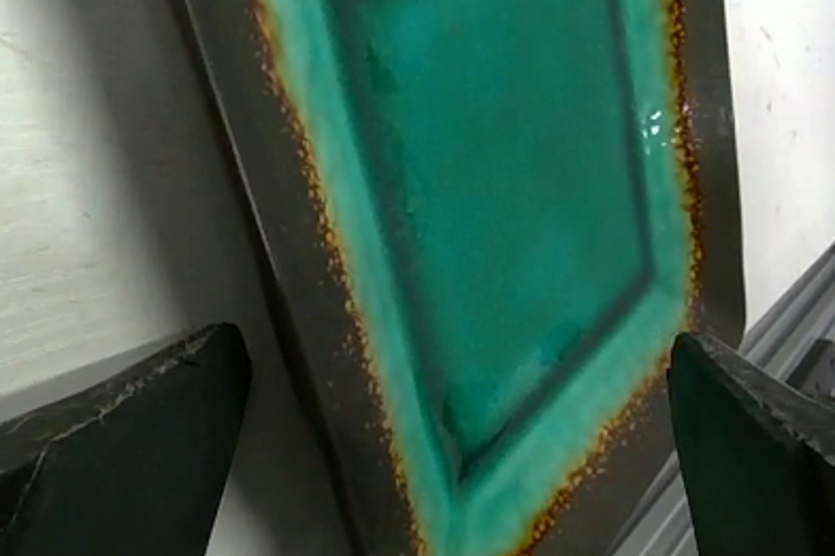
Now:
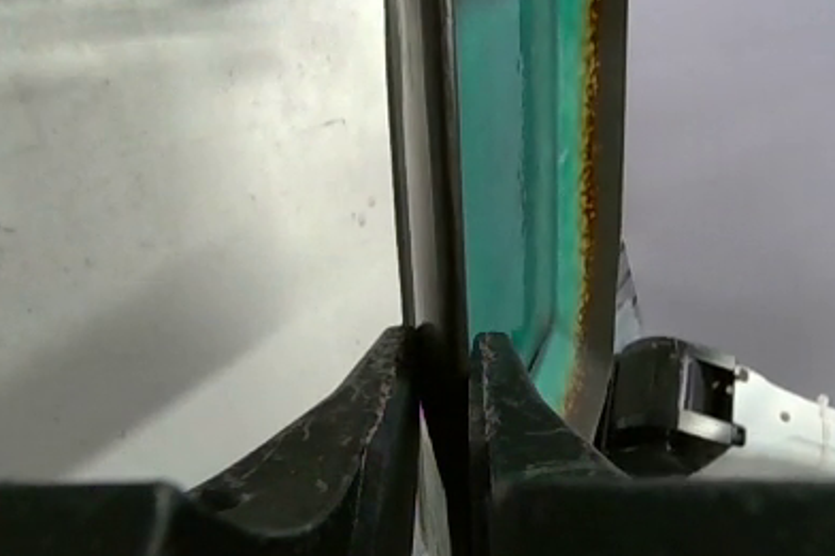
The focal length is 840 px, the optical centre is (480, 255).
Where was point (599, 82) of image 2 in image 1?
moved
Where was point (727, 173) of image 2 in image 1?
out of view
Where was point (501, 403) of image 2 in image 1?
on the gripper
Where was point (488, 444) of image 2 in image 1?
on the gripper
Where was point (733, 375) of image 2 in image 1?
out of view
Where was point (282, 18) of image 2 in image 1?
out of view
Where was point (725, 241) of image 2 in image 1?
out of view
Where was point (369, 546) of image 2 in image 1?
on the gripper
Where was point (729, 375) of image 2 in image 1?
out of view
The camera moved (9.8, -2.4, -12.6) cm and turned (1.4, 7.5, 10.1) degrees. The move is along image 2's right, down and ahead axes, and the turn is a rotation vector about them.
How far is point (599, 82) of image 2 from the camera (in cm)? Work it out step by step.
Match in image 1: it moved, so can't triangulate
Estimated depth ~ 28.1 cm
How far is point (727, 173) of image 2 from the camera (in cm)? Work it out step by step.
Match in image 1: out of view, so can't triangulate
Estimated depth ~ 77.8 cm
